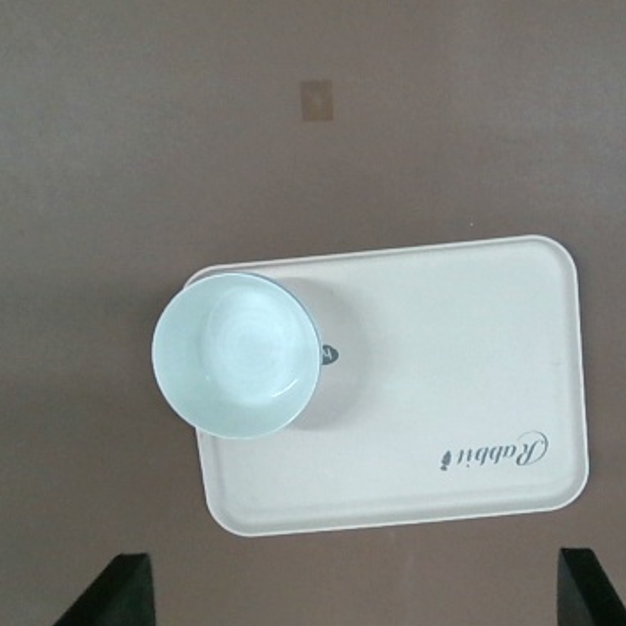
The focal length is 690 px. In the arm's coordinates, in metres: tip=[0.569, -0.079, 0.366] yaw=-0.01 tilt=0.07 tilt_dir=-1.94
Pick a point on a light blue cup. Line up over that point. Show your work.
Light blue cup: pixel (238, 346)
Going straight down, the gripper lands at: (401, 310)
Offset right in the picture ≈ -0.124 m
Offset up in the picture ≈ -0.022 m
Picture right, in the arm's axes = (cos(yaw), sin(yaw)) = (cos(-0.01), sin(-0.01)) = (1.000, -0.010)
Picture up, in the arm's axes = (-sin(yaw), cos(yaw)) = (0.010, 1.000)
Move = offset right × picture right + offset up × picture up = -0.124 × (1.000, -0.010) + (-0.022) × (0.010, 1.000) = (-0.124, -0.021) m
Target = tip + move = (0.569, -0.079) + (-0.124, -0.021) = (0.445, -0.100) m
Distance to move = √((-0.124)² + (-0.021)²) = 0.126 m
Lined up to begin with (within 0.02 m)? 0.126 ≥ 0.02, so no
